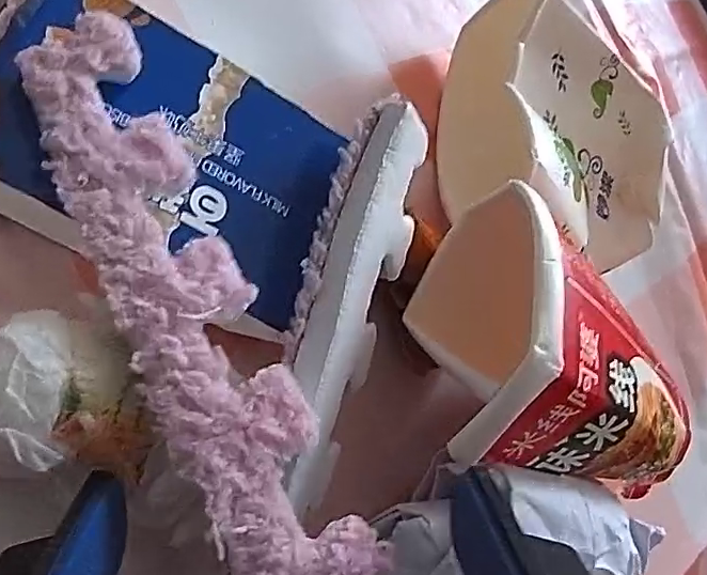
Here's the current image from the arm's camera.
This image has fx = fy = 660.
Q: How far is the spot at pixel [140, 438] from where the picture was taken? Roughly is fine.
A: 11 centimeters
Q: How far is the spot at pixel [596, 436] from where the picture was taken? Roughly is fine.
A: 15 centimeters
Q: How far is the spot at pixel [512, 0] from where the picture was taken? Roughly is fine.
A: 19 centimeters
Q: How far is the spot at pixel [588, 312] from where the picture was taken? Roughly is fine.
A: 14 centimeters
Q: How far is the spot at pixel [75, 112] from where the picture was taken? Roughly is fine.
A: 11 centimeters
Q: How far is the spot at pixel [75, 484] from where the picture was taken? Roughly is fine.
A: 13 centimeters
